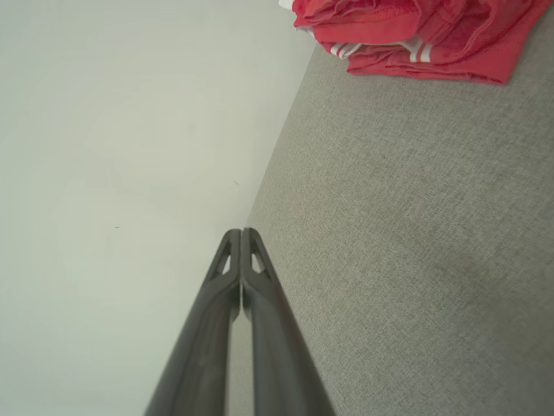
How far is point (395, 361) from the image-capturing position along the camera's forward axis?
166mm

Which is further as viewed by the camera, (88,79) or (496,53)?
(88,79)

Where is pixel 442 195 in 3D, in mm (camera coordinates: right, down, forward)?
(96, -7, 173)

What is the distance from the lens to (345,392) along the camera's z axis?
0.19 metres

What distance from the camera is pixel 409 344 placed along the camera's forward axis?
16.2 cm

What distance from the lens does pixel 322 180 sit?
303 millimetres

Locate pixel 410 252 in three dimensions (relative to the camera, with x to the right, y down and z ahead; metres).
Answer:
(0.082, 0.028, 0.179)

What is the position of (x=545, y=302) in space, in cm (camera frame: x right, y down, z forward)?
(11.2, 3.9, 12.0)

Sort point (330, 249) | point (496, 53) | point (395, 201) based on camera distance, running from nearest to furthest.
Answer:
point (496, 53)
point (395, 201)
point (330, 249)

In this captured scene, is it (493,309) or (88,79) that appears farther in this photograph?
(88,79)

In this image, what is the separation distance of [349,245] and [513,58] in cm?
14.5

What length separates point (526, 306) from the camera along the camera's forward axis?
12.5 centimetres

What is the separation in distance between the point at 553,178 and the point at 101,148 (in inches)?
20.26

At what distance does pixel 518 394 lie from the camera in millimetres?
117

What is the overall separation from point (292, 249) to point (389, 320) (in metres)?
0.15

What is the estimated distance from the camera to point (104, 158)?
0.45 metres

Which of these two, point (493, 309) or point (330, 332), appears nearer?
point (493, 309)

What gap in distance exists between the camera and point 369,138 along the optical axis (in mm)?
252

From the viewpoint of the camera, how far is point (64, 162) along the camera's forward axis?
16.76 inches

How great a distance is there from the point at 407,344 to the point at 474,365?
3.5 centimetres

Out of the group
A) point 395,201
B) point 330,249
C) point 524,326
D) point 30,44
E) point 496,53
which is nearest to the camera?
point 524,326

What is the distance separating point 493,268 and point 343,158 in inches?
6.52

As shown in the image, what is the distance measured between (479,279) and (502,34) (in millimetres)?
124
